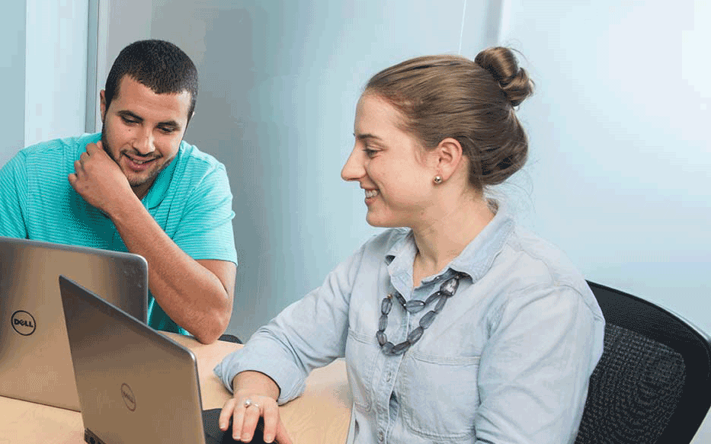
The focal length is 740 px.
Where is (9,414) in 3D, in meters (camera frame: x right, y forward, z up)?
(-0.54, 1.15, -0.30)

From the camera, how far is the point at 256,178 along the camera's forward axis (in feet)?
9.05

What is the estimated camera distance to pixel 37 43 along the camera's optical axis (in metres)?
2.37

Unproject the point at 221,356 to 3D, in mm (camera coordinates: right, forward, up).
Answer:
(-266, 1468, -266)

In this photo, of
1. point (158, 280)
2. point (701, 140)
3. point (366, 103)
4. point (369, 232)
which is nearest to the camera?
point (366, 103)

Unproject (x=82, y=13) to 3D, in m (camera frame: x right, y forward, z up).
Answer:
(-1.00, 2.71, 0.76)

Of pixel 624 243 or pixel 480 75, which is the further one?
pixel 624 243

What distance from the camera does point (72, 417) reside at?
1.15 m

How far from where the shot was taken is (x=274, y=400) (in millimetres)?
1200

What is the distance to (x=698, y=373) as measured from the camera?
37.3 inches

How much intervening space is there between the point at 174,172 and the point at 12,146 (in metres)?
0.82

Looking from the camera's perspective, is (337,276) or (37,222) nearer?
(337,276)

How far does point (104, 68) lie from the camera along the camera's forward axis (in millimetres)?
2770

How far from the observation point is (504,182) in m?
1.27

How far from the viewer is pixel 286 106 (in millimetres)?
2688

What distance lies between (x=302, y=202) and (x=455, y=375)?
66.0 inches

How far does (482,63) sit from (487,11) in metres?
1.27

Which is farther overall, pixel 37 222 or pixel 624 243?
pixel 624 243

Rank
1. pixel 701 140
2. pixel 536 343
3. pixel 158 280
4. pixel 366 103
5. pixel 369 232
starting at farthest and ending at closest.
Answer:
pixel 369 232 → pixel 701 140 → pixel 158 280 → pixel 366 103 → pixel 536 343

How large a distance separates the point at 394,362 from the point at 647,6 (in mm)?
1555

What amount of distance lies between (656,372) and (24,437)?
2.99 ft

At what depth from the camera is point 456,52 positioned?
96.4 inches

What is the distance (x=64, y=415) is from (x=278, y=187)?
166cm
